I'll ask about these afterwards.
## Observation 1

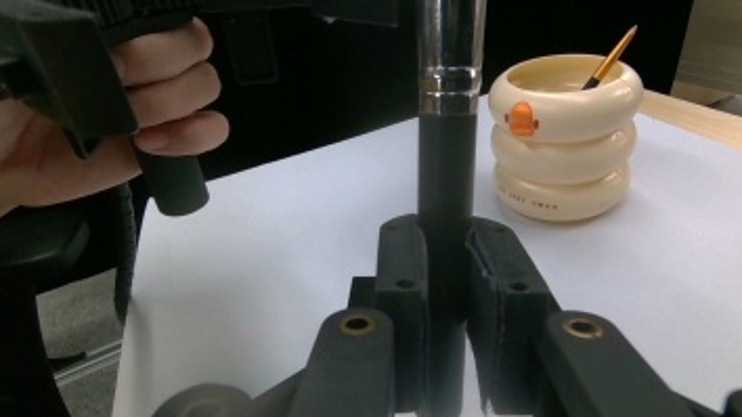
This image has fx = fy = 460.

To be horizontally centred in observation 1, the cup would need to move left.
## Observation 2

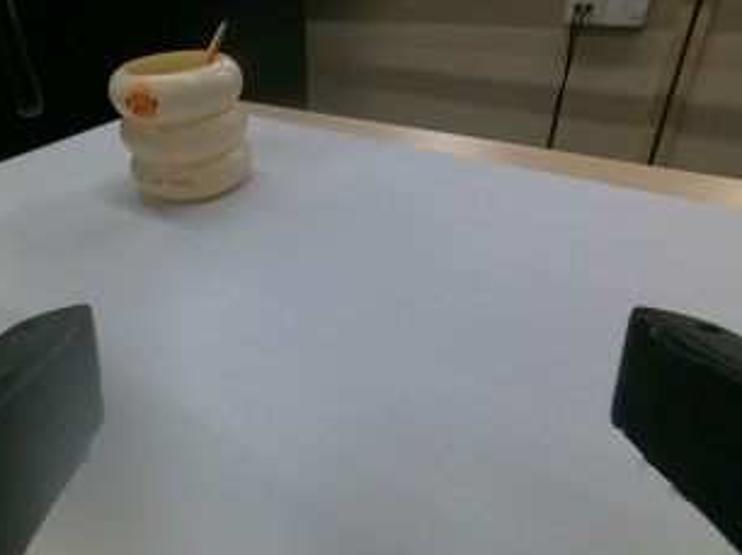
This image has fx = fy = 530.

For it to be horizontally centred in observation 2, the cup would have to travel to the right.
